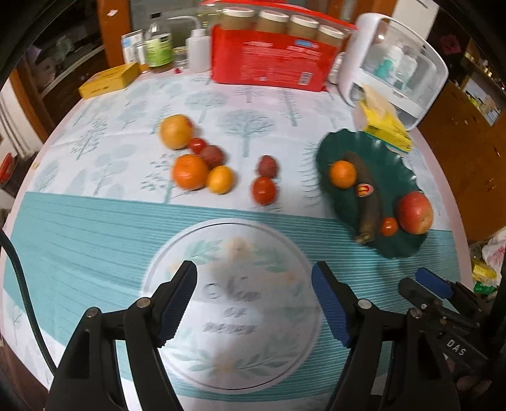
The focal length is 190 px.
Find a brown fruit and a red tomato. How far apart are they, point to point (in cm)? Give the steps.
Brown fruit: pixel (268, 166), depth ≈ 24.1 cm
Red tomato: pixel (264, 190), depth ≈ 22.5 cm
Gap in the image plane ≈ 3.4 cm
Depth gap = 24.1 − 22.5 = 1.6 cm
Total distance = √(gap in the image plane² + depth gap²) = √(3.4² + 1.6²) = 3.8 cm
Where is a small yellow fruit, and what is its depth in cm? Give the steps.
Pixel: (220, 179)
Opposite edges: (219, 194), (222, 165)
Size in pixels = √((222 − 219)² + (194 − 165)²) = 29 px
Physical size ≈ 3.5 cm
Distance from the camera = focal length × physical size / size in pixels = 190 × 3.5 / 29 = 22.9 cm
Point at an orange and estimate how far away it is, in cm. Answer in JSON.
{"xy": [190, 170], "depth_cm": 21.6}
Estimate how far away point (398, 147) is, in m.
0.32
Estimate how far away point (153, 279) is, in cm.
18.8
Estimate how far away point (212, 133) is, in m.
0.29
